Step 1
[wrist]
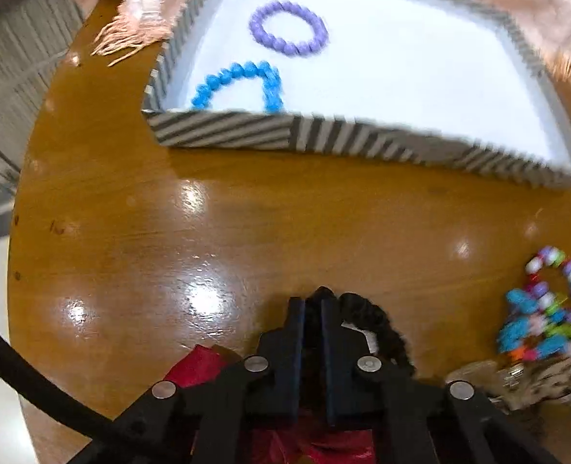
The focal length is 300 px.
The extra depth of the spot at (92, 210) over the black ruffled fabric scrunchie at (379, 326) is 2.0cm.
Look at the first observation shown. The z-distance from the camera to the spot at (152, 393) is 6.7cm.
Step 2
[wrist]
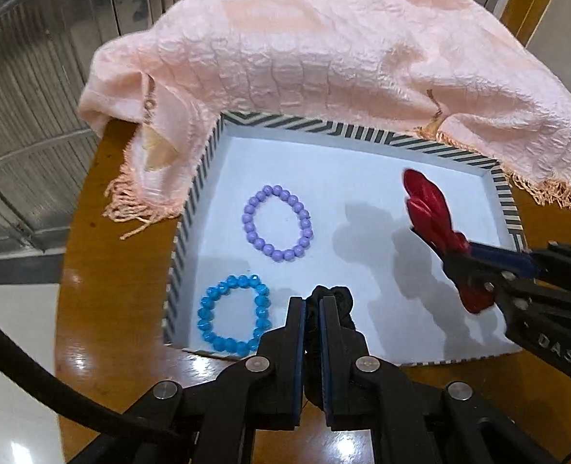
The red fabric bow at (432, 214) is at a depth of 16.9cm.
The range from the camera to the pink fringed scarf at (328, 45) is 25.1cm.
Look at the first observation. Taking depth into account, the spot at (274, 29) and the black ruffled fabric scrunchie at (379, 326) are 22.4cm apart.
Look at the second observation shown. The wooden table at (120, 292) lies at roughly 23.4cm from the camera.
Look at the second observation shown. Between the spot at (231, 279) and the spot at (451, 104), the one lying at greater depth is the spot at (451, 104).
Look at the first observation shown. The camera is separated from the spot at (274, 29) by 19.7cm.
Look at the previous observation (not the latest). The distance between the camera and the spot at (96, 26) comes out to 21.2cm.
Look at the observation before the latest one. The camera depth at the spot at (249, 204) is 15.9cm.
